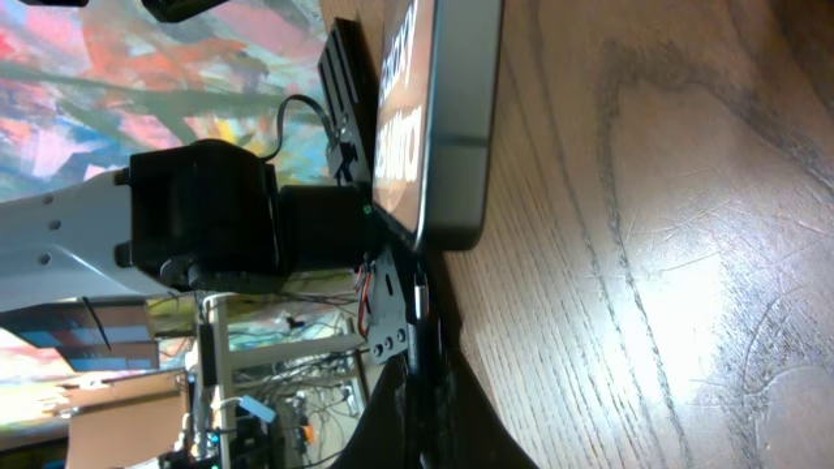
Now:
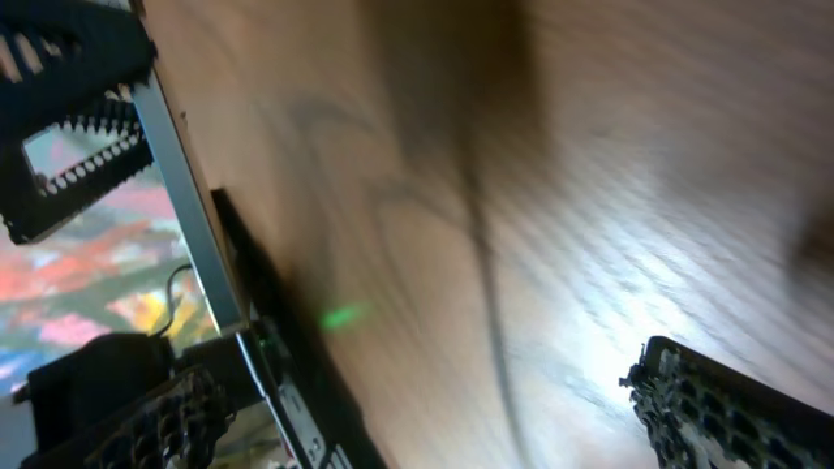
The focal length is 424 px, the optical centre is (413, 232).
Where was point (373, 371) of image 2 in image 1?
[505, 291]
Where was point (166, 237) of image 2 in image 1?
[257, 67]
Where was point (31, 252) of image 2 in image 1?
[129, 37]
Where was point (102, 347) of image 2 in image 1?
[211, 150]
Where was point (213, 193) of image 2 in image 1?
[345, 24]
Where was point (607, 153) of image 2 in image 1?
out of view
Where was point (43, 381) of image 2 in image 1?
[145, 168]
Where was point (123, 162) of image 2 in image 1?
moved
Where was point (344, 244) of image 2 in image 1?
[533, 130]
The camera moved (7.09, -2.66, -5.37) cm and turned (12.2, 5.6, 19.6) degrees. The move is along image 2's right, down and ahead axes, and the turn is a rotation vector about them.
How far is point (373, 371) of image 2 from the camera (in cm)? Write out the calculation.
In image 1: (505, 291)
Lens distortion: small
Without the rotation = (505, 291) rotated by (-12.2, -5.6, -19.6) degrees = (497, 354)
Parallax in x = 497 - 373 = 124 px
Pixels from centre = 497 - 413 = 84 px
Depth = (focal length · move right - pixels from centre · move ahead) / parallax = (424 · 7.09 - 84 · (-5.37)) / 124 = (3006.16 - (-451.08)) / 124 = 3457.24 / 124 = 27.9 cm
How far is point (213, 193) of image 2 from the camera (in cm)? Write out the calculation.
In image 1: (345, 24)
Lens distortion: small
Without the rotation = (345, 24) rotated by (-12.2, -5.6, -19.6) degrees = (260, 160)
Parallax in x = 260 - 213 = 47 px
Pixels from centre = 260 - 413 = -153 px
Depth = (focal length · move right - pixels from centre · move ahead) / parallax = (424 · 7.09 - (-153) · (-5.37)) / 47 = (3006.16 - 821.61) / 47 = 2184.55 / 47 = 46.5 cm
